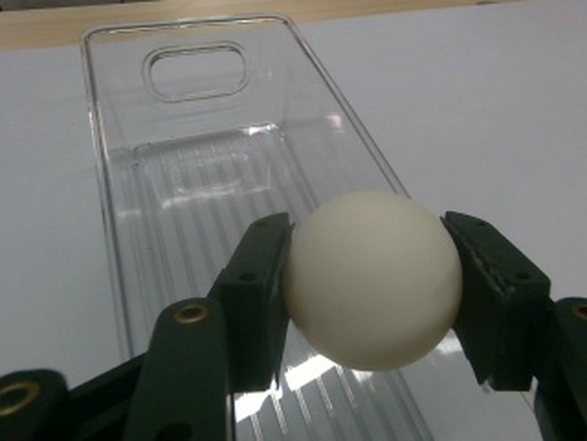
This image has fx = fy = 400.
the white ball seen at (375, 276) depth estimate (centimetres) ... 6.7
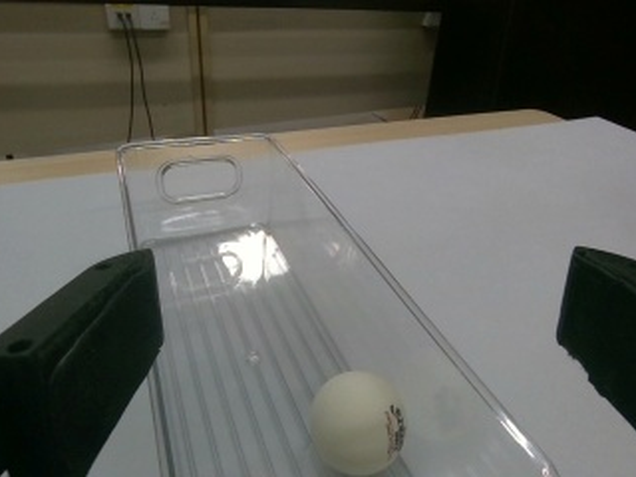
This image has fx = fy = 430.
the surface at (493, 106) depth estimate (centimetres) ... 137.4
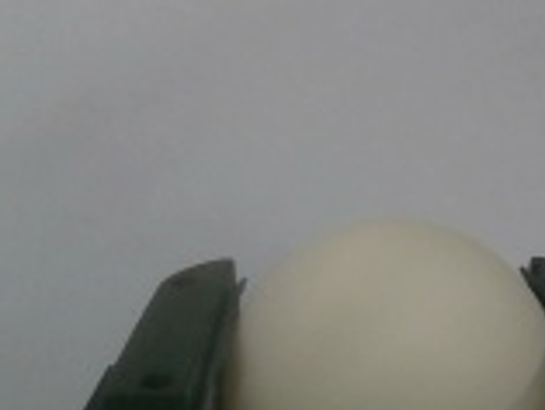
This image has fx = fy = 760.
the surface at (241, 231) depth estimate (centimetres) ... 20.1
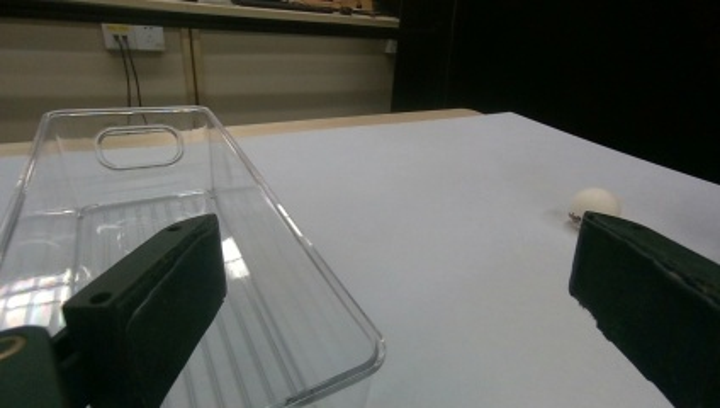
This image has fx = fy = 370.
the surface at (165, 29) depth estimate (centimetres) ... 125.1
